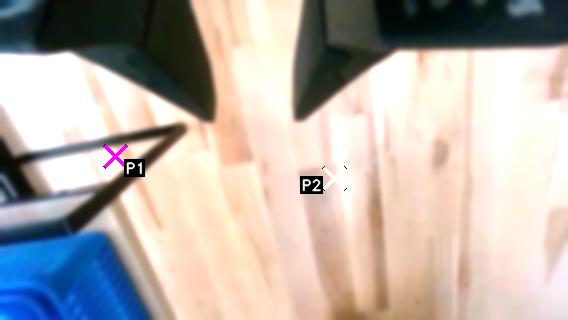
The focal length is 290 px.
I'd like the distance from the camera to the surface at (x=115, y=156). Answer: 12.9 inches
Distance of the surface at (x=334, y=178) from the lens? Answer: 12.7 inches
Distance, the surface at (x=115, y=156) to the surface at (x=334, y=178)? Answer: 9.8 inches
